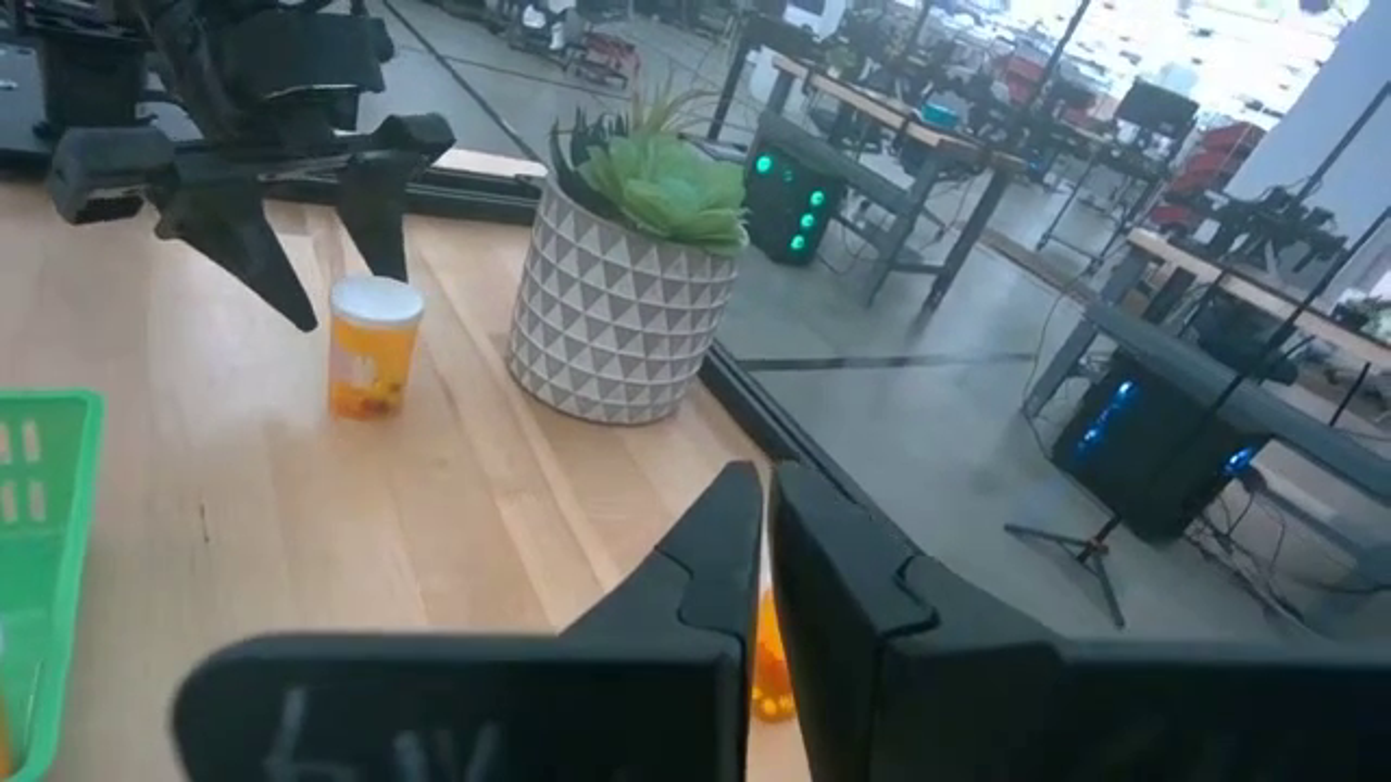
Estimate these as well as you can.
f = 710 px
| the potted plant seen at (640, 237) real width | 4.8 inches |
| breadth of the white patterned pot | 4.7 inches |
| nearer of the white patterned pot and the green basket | the green basket |
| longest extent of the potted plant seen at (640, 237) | 8.0 inches |
